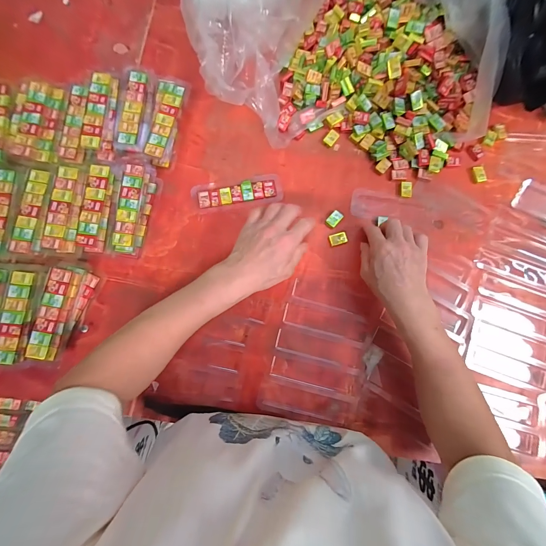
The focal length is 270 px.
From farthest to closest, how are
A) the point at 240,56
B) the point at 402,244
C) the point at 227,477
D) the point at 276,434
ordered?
the point at 240,56 > the point at 402,244 > the point at 276,434 > the point at 227,477

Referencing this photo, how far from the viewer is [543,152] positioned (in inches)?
18.29

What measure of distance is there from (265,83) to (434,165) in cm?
29.9

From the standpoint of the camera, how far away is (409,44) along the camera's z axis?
427 mm

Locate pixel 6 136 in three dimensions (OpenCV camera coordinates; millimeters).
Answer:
(-390, -200, 401)

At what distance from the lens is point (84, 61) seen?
0.453 m

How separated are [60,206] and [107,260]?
0.096m

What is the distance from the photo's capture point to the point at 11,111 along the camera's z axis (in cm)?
40.5

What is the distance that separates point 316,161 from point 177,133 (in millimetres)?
231

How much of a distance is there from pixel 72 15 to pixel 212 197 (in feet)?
1.347

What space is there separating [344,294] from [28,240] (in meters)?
0.457

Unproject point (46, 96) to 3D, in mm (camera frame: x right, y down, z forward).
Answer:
(-342, -267, 414)

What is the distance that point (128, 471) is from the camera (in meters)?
0.233

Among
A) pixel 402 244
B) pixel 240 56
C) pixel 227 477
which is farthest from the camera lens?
pixel 240 56

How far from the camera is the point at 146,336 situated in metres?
0.296

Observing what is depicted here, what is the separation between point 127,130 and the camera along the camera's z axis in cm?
40.7

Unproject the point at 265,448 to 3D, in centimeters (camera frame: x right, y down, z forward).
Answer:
(-0.8, 17.6, 27.4)

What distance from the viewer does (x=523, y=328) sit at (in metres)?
0.423

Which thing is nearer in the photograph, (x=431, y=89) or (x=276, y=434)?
(x=276, y=434)

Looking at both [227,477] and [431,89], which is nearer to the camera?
[227,477]

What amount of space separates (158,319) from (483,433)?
1.250 ft

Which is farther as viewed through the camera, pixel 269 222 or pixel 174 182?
pixel 174 182

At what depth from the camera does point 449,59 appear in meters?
0.430
